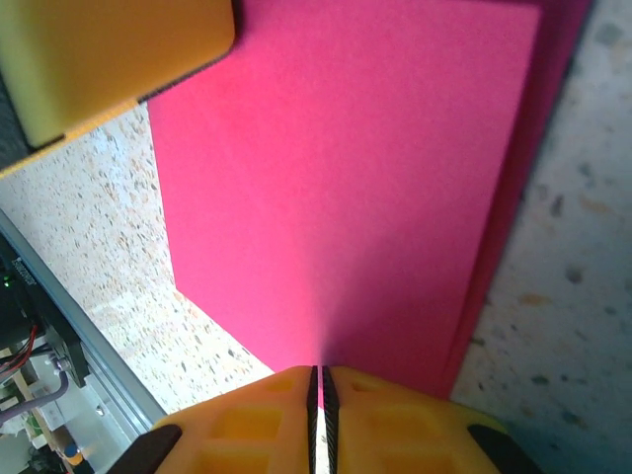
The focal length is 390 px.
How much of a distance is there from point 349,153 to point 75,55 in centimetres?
4.0

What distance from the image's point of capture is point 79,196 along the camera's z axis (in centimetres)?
17.3

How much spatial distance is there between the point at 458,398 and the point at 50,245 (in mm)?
273

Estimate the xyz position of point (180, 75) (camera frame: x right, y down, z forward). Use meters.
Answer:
(-0.022, -0.027, 0.062)

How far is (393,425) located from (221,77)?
0.245 feet

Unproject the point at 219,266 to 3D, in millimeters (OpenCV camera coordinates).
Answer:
(-27, 7, 109)

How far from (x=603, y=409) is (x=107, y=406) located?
0.363 m

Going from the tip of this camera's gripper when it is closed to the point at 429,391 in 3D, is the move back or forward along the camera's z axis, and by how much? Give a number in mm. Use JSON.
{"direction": "back", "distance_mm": 21}

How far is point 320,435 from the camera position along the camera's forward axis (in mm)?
107

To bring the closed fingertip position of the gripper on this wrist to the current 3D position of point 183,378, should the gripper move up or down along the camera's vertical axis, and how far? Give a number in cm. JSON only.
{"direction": "down", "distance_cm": 2.6}

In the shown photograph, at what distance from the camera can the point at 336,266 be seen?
7.6cm

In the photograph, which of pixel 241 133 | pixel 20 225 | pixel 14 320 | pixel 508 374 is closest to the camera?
pixel 508 374

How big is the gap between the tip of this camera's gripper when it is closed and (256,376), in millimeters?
35

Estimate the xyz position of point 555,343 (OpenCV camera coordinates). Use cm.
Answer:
(3.4, 1.4, 5.4)

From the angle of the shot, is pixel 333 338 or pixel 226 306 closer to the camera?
pixel 333 338

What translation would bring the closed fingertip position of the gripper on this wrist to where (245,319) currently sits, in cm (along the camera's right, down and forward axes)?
(-2.2, -1.2, 1.6)

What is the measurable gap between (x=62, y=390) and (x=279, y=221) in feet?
1.373

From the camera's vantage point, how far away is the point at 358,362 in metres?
0.082

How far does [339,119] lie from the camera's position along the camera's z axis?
0.063m

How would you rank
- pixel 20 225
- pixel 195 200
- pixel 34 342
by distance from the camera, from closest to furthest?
pixel 195 200
pixel 20 225
pixel 34 342

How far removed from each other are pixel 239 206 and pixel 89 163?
9.4cm

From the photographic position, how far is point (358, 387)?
0.249 feet

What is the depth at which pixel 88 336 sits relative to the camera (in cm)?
28.7

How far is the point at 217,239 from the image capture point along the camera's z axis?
0.343 feet

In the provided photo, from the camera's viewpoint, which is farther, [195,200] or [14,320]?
[14,320]

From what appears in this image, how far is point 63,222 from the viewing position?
0.684 ft

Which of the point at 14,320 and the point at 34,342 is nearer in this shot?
the point at 14,320
